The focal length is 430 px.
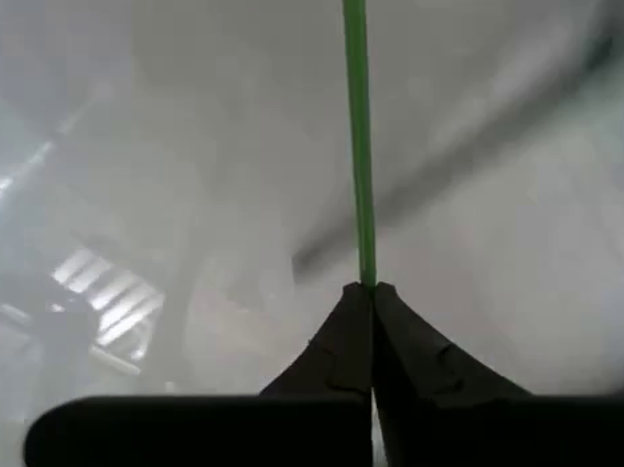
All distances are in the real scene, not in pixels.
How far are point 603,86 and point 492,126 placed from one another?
0.101 feet

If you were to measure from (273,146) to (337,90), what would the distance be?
24 mm

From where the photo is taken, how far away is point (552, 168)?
132 millimetres

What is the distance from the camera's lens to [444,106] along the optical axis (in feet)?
0.384

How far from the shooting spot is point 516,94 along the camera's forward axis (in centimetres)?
11.5

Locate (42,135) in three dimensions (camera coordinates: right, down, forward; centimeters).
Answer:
(-7.3, -2.7, 11.9)

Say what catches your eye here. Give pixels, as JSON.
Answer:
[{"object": "green stalk", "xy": [356, 139]}]

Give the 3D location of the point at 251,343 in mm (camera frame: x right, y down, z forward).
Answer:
(-26, 47, 187)

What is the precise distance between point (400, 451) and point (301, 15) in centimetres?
9.5

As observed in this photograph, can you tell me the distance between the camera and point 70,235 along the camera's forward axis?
0.470ft

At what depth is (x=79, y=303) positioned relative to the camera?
0.165 metres

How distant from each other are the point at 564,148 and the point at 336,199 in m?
0.071

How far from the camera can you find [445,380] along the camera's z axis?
0.061 meters

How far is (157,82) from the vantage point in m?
0.111

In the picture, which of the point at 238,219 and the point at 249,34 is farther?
the point at 238,219

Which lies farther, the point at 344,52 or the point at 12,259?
the point at 12,259

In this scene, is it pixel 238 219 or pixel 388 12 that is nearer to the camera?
pixel 388 12

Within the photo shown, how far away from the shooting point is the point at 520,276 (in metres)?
0.165
